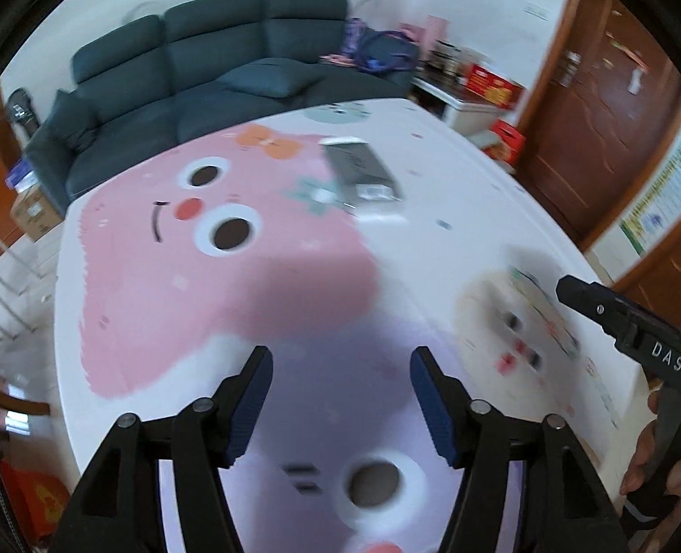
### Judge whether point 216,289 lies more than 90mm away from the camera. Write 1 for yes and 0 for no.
1

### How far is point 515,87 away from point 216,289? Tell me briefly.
Approximately 1875mm.

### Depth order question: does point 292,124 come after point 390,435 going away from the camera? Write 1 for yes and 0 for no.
1

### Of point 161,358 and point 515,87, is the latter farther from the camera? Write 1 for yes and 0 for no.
1

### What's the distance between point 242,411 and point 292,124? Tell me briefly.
They're about 400mm apart.

